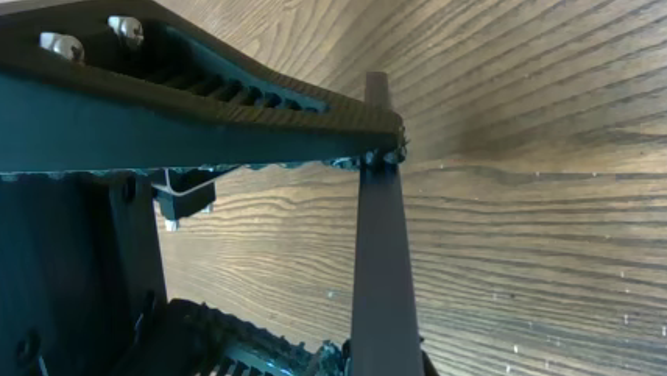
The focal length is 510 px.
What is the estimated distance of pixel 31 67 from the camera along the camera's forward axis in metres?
0.080

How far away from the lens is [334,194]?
324 mm

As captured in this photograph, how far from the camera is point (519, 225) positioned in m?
0.201

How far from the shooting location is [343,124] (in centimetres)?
9.6

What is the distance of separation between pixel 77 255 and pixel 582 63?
169 millimetres

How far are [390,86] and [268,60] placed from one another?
0.526 ft

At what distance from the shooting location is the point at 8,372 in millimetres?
108

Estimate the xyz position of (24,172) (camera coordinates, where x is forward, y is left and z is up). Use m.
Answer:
(0.084, 0.048, 0.002)

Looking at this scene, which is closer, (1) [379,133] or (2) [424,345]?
(1) [379,133]

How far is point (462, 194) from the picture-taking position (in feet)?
0.749

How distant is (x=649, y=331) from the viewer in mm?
157

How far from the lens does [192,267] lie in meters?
0.608

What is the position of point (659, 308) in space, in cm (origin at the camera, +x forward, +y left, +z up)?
(15.4, -10.7, -3.9)

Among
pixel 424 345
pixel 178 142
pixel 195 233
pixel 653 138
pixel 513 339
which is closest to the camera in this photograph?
pixel 178 142

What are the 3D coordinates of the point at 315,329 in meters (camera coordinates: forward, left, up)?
(0.358, 0.011, -0.099)

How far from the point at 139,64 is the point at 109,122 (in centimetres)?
3.5

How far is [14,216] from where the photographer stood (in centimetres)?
10.5

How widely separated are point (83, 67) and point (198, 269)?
1.739ft

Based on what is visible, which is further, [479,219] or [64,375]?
[479,219]

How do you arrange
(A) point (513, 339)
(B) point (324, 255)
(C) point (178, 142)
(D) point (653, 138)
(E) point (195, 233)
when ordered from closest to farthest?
1. (C) point (178, 142)
2. (D) point (653, 138)
3. (A) point (513, 339)
4. (B) point (324, 255)
5. (E) point (195, 233)

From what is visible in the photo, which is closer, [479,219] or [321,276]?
[479,219]

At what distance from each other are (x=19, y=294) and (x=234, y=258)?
384mm

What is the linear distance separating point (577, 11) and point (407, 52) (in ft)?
0.316
